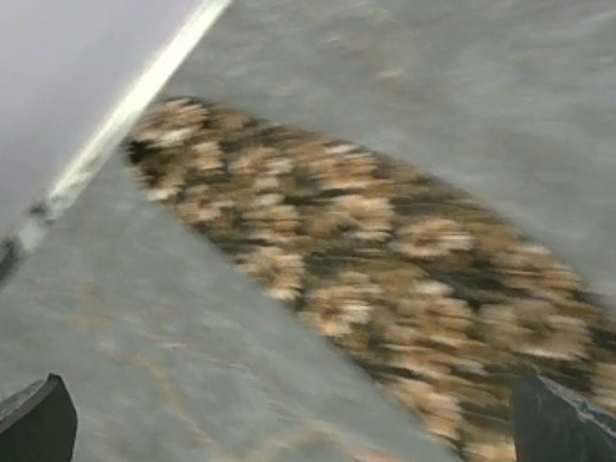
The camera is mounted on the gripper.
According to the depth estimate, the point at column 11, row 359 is 0.433 m from the camera.
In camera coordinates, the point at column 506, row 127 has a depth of 0.317 m.
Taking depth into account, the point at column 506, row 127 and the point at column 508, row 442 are 0.124 m apart.
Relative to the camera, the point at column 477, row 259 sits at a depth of 0.303 m.
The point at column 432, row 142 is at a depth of 0.333 m.
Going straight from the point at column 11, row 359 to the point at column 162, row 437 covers 0.127 m.
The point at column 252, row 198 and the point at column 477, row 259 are 0.120 m apart.
